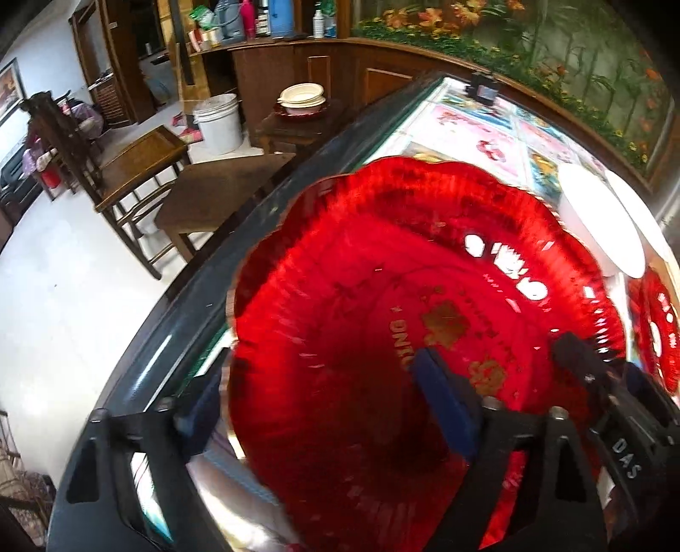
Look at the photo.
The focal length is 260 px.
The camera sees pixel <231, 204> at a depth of 58.7 cm.
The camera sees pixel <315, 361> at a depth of 11.8 cm.
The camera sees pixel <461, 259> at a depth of 14.9 cm.
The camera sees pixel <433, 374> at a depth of 8.8 cm.
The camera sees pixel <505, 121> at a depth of 30.0 cm.
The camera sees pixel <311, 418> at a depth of 10.2 cm.
